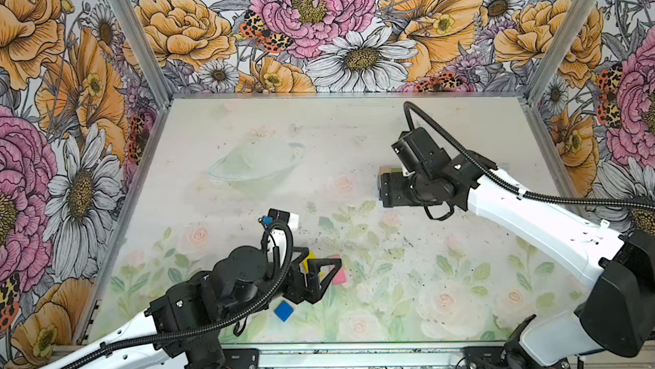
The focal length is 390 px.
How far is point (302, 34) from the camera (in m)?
1.106
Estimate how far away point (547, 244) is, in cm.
48.9
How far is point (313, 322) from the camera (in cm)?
81.4
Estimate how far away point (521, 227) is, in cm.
51.4
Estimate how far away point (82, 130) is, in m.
0.867
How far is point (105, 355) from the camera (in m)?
0.490
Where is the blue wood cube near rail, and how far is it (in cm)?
(284, 311), 82.1 cm
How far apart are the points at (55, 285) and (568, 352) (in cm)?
93.6
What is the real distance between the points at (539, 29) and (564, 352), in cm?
84.6
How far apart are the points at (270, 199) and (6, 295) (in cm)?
54.8
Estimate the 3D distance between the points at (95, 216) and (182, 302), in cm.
51.8
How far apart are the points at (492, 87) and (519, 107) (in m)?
0.106
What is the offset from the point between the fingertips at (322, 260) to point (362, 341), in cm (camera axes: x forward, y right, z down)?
7.4, 7.8, 19.1
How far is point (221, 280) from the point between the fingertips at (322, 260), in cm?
24.1
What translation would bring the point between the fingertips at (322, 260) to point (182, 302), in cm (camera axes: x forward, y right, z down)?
-17.3, -19.3, 0.2
